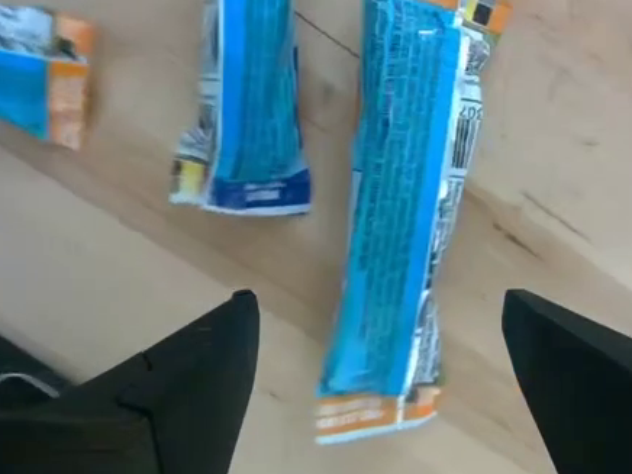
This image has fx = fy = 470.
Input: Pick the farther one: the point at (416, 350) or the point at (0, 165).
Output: the point at (0, 165)
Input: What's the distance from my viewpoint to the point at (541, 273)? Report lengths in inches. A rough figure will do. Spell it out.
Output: six inches
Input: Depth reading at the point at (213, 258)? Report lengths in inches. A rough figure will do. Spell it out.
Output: six inches
